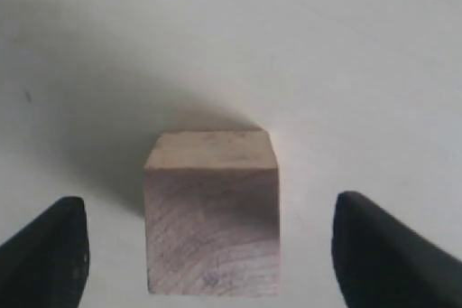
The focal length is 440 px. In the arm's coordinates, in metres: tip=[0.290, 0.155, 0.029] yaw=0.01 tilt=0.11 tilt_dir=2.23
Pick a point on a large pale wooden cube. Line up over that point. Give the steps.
Large pale wooden cube: pixel (211, 182)
Where the gripper would land: (211, 219)
Offset right in the picture ~ 0.000 m
Offset up in the picture ~ 0.011 m
Picture right, in the arm's axes = (cos(yaw), sin(yaw)) = (cos(0.01), sin(0.01)) = (1.000, 0.010)
Picture up, in the arm's axes = (-sin(yaw), cos(yaw)) = (-0.010, 1.000)
Move = offset right * picture right + offset up * picture up = 0.000 * (1.000, 0.010) + 0.011 * (-0.010, 1.000) = (0.000, 0.011) m
New position = tip + move = (0.290, 0.155) + (0.000, 0.011) = (0.290, 0.166) m
Length of the move = sqrt(0.000**2 + 0.011**2) = 0.011 m
Already lined up (within 0.02 m)? 0.011 < 0.02, so yes
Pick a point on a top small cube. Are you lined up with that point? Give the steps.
Top small cube: pixel (193, 150)
Where the gripper would land: (211, 219)
Offset right in the picture ~ -0.007 m
Offset up in the picture ~ 0.013 m
Picture right, in the arm's axes = (cos(yaw), sin(yaw)) = (cos(0.01), sin(0.01)) = (1.000, 0.010)
Picture up, in the arm's axes = (-sin(yaw), cos(yaw)) = (-0.010, 1.000)
Move = offset right * picture right + offset up * picture up = -0.007 * (1.000, 0.010) + 0.013 * (-0.010, 1.000) = (-0.007, 0.013) m
New position = tip + move = (0.290, 0.155) + (-0.007, 0.013) = (0.283, 0.168) m
Length of the move = sqrt((-0.007)**2 + 0.013**2) = 0.015 m
Lined up (within 0.02 m)? 0.015 < 0.02, so yes
